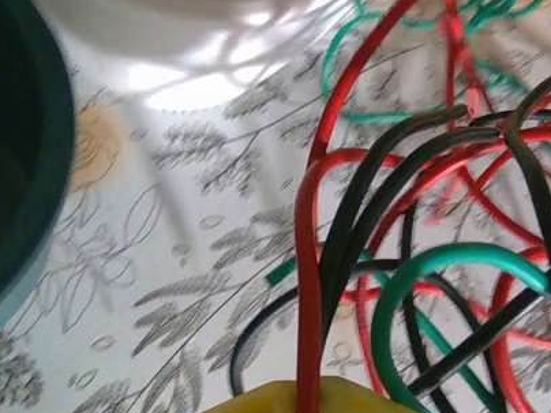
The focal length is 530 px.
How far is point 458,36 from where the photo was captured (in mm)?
222

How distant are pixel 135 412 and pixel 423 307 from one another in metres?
0.10

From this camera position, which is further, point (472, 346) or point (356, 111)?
point (356, 111)

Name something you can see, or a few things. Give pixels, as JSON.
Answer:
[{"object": "red cable", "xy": [310, 282]}]

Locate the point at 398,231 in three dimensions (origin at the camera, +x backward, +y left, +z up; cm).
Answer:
(-18.3, -4.3, -0.9)

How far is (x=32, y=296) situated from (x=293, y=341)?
76 mm

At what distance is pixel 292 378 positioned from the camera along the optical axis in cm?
15.8

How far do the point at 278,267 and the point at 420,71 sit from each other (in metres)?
0.10

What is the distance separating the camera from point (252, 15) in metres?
0.12

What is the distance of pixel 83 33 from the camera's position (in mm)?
132

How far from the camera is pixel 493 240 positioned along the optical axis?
0.633 ft

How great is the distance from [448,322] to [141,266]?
0.336ft

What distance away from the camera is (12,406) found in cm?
13.8

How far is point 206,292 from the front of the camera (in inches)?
6.33

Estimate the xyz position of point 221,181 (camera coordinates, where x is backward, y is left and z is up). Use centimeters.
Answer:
(-17.4, 1.7, 0.8)

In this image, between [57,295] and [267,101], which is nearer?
[57,295]

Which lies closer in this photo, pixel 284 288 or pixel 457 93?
pixel 284 288

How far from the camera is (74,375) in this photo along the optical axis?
0.474 ft
